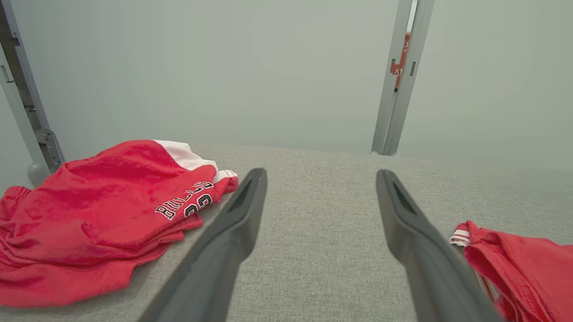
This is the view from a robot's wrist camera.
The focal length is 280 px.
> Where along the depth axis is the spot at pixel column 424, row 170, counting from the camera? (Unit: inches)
approx. 16.7in
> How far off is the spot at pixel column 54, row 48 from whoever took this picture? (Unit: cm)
approx. 74.8cm
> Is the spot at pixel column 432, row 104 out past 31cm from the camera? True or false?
true
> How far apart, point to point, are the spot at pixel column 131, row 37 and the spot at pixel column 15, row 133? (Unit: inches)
approx. 13.2in
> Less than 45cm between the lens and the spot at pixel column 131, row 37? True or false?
false
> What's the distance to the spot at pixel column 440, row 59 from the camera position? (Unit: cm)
approx. 65.0cm
